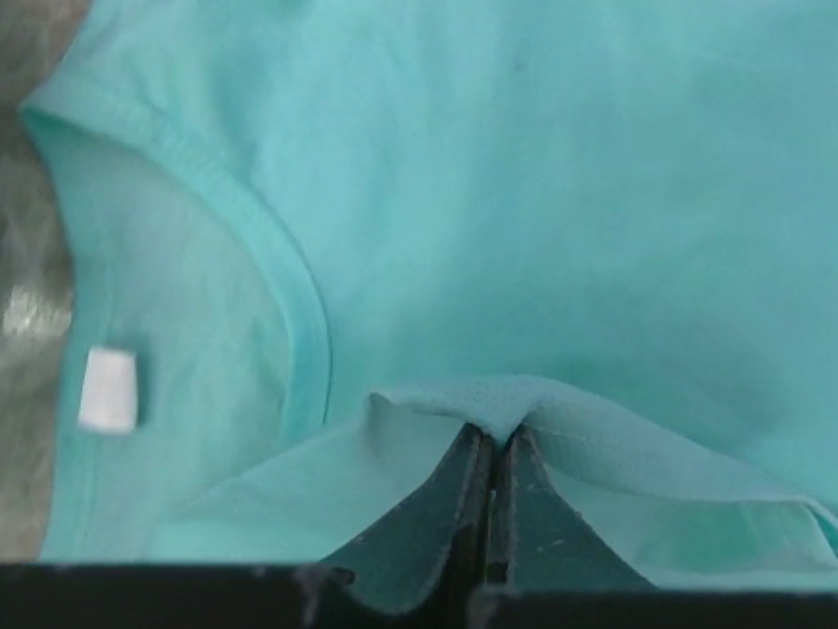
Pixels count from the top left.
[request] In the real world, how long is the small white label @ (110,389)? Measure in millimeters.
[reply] 27 mm
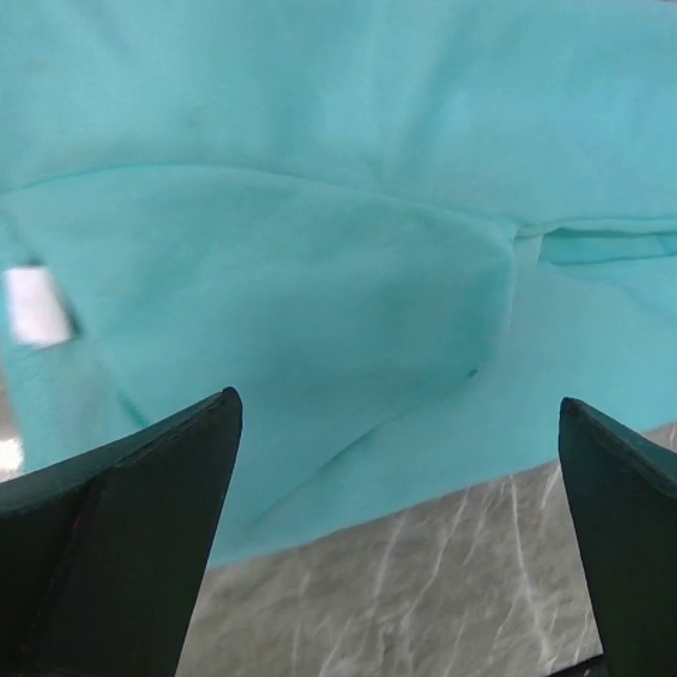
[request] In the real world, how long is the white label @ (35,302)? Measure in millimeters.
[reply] 29 mm
